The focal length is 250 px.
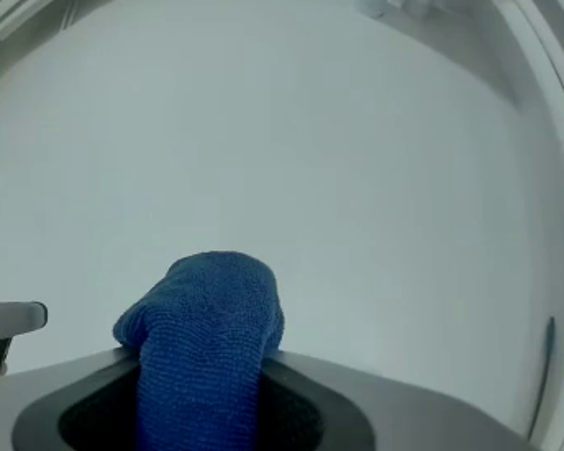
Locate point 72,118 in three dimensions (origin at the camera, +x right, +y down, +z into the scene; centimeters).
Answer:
(-91.8, -50.8, 80.1)

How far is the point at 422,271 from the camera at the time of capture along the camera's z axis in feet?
2.486

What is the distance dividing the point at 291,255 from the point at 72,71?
136.7cm

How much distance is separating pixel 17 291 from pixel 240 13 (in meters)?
1.675

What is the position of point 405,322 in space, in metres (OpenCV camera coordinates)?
(0.386, 0.285, 0.748)

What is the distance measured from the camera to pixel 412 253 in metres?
0.763

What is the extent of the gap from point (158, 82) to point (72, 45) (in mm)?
753

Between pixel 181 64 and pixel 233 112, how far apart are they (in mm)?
329

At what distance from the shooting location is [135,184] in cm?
78.2

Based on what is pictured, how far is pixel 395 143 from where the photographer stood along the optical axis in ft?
2.581

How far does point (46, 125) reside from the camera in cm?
79.9

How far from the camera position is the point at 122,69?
2.688 feet

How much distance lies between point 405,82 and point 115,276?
4.061ft

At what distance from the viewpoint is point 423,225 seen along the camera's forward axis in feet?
2.517

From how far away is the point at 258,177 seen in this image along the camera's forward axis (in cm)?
78.6

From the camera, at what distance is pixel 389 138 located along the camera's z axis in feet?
2.587

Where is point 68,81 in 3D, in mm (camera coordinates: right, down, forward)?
(-1018, -759, 819)

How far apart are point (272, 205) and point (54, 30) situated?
1762 millimetres
